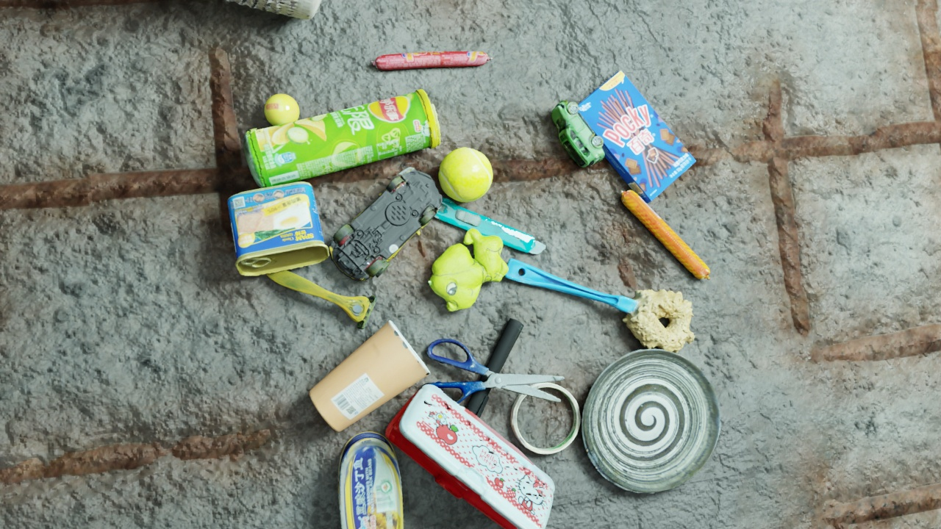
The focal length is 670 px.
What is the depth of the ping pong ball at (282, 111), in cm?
79.7
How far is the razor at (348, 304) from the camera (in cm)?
79.2
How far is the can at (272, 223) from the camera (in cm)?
76.9
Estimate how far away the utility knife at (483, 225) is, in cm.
83.9
